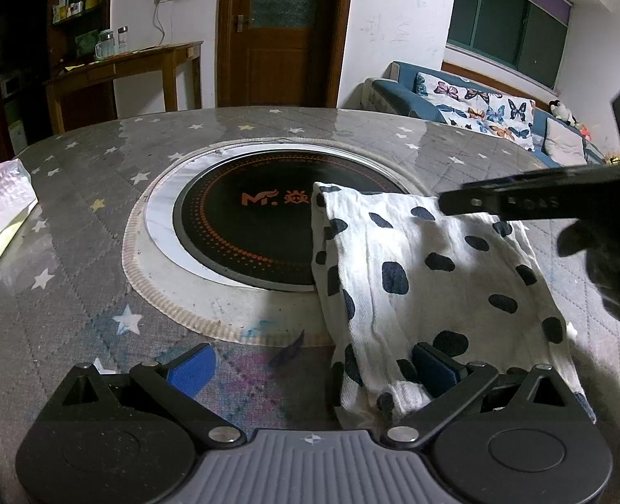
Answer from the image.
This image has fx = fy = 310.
[request] I want to know how far the spot at column 86, row 178 is from the camera. Measure in meters.
[reply] 0.301 m
[request] Is the star-print table located at column 86, row 214 in excess of 0.1 m from the lens? (Y/N)
[reply] Y
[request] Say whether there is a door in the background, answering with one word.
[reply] Yes
[request] Distance of the folded spotted cloth located at column 415, row 271 from camera < 0.4 m? (Y/N)
[reply] Y
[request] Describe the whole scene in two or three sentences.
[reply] A gripper with blue pads reaches over a table with a grey, star-patterned cover, where a white cloth with black spots rests partly over a round black panel set in the middle. Another dark piece of equipment extends in from the right. Behind the table are a wooden door, a wooden desk and a blue sofa with a butterfly-patterned cover.
[request] whats closer to the camera the spot at column 166, row 120 or the round cooktop located at column 246, row 239
[reply] the round cooktop located at column 246, row 239
